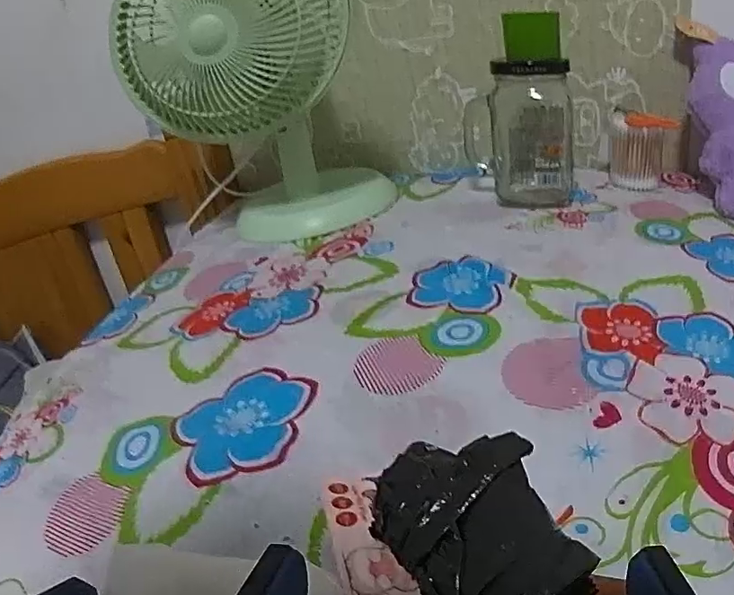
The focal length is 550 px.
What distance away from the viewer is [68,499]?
0.270 m

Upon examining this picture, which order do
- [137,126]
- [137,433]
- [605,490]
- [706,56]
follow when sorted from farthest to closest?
[137,126], [706,56], [137,433], [605,490]

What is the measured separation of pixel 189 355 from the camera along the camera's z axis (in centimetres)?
37.7

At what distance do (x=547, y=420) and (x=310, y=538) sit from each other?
125 millimetres

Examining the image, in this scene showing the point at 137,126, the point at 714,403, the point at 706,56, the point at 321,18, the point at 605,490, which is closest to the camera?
the point at 605,490

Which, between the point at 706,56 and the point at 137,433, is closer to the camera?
the point at 137,433

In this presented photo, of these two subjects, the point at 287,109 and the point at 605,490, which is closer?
the point at 605,490

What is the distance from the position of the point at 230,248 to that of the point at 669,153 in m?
0.488

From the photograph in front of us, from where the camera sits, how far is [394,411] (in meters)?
0.280

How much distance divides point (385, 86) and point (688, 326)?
45.3 centimetres

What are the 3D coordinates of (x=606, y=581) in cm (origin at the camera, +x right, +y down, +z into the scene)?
(7.4, 8.8, 14.5)

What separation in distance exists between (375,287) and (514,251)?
11.2 cm

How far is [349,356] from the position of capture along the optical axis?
332 mm

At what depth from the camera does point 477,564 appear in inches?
5.54

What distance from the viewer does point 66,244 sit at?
80.7 cm

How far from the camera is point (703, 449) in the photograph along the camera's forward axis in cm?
21.2

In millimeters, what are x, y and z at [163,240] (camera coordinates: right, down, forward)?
(-300, -94, 781)

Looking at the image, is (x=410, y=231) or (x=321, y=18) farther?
(x=410, y=231)

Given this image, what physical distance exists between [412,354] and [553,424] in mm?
99

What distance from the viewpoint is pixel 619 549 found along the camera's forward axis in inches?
7.00

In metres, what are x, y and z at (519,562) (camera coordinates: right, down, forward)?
(0.041, 0.073, 0.136)

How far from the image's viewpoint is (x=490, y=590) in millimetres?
133

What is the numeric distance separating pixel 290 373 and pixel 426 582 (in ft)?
0.641
